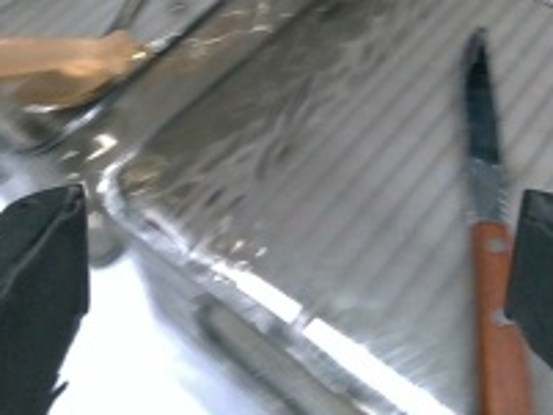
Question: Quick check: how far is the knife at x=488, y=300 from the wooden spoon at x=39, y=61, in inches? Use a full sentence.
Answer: The Euclidean distance from the knife at x=488, y=300 to the wooden spoon at x=39, y=61 measures 8 inches.

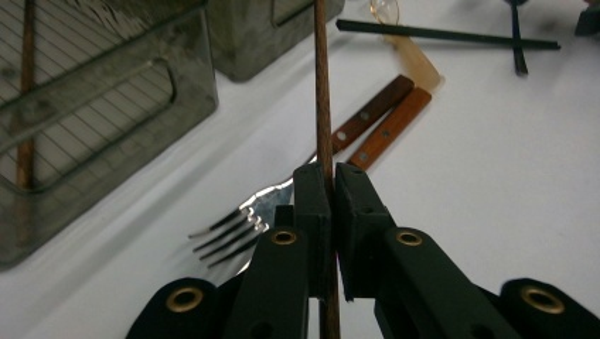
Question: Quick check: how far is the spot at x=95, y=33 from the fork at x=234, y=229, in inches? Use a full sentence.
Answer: The Euclidean distance from the spot at x=95, y=33 to the fork at x=234, y=229 measures 8 inches.

